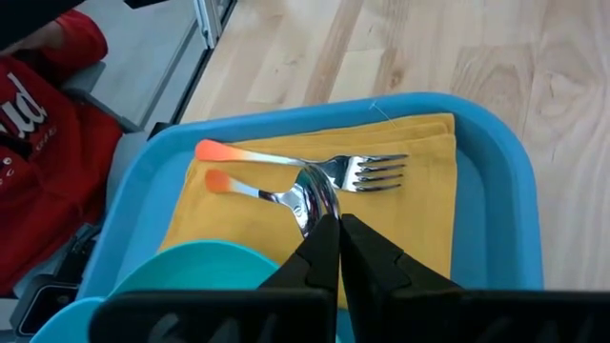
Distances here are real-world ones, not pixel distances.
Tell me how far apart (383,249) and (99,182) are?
29.77 inches

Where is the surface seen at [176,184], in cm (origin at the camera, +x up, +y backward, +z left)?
(-1.2, -30.9, 13.2)

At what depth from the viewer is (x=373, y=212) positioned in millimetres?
192

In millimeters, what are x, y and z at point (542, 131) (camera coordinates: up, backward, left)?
(24, -174, -136)

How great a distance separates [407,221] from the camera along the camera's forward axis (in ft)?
0.574

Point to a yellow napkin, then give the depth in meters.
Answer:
(419, 214), 0.172 meters

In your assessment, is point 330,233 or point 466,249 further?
point 466,249

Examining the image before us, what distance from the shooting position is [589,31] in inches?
7.16

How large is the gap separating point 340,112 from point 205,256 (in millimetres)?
144

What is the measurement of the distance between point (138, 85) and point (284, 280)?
2495 millimetres

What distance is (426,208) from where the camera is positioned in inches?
6.73

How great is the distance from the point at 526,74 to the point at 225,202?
0.235m

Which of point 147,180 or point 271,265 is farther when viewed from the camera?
point 147,180

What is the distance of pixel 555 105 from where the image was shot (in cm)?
17.6

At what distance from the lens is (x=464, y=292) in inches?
1.38

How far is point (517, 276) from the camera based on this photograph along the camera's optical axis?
0.459ft

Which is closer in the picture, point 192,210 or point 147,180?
point 192,210

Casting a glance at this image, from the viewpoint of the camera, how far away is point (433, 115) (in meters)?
0.185
